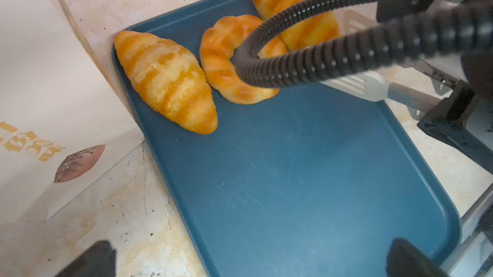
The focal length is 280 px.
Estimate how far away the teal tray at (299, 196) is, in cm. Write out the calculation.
Real size ≈ 27.3 cm
Edge pixels: (184, 224), (400, 123)
Size in the image = √((400 − 184)² + (224 − 123)²) = 238 px
Distance = focal length × real size / size in the image = 280 × 27.3 / 238 = 32.1 cm
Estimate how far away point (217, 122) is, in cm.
30.9
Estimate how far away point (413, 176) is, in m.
0.336
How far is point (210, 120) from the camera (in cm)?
28.2
